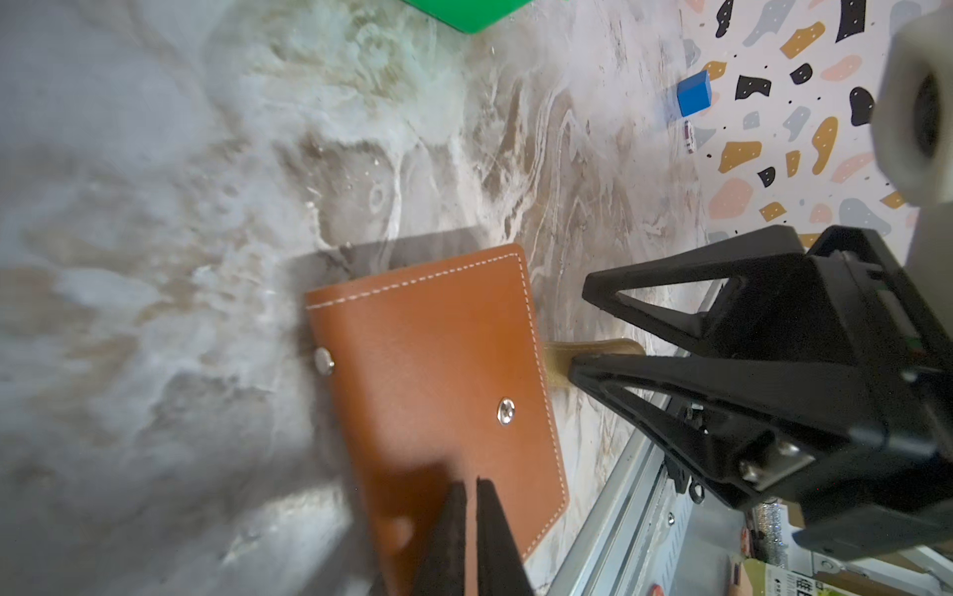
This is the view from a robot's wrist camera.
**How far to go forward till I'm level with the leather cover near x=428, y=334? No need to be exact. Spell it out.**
Two centimetres.

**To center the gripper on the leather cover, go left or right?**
Left.

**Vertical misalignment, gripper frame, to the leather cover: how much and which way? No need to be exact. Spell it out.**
Four centimetres up.

